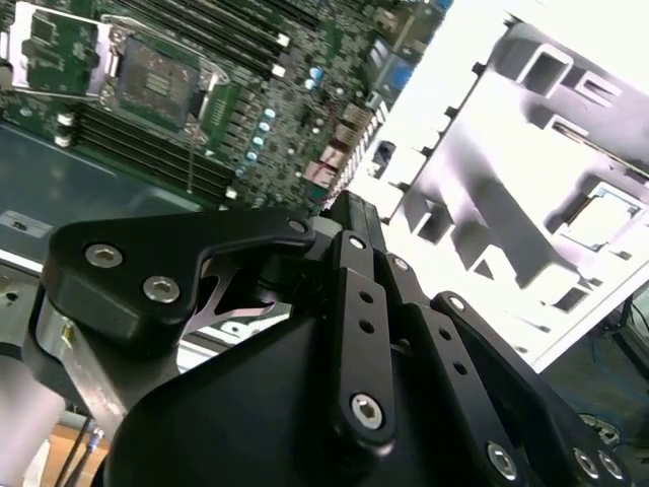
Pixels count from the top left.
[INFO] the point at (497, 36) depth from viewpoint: 31.5 cm.
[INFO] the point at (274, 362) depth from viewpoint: 7.5 cm.
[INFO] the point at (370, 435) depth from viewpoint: 6.1 cm.
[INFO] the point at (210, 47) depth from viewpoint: 31.0 cm.
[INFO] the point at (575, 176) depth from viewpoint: 36.8 cm.
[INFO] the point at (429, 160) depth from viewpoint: 36.8 cm.
